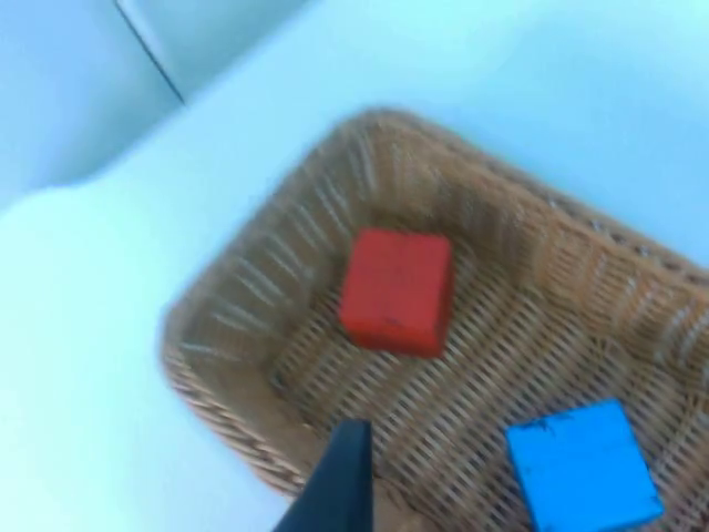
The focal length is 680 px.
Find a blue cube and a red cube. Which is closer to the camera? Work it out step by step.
Blue cube: pixel (579, 464), depth ≈ 29.0 cm
Red cube: pixel (397, 290), depth ≈ 33.7 cm
Compare the depths: 29.0 < 33.7
Closer: blue cube
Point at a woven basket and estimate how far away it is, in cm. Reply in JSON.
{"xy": [577, 313], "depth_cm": 36.4}
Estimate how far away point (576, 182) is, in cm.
41.0
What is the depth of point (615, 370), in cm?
35.1
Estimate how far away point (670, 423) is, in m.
0.335
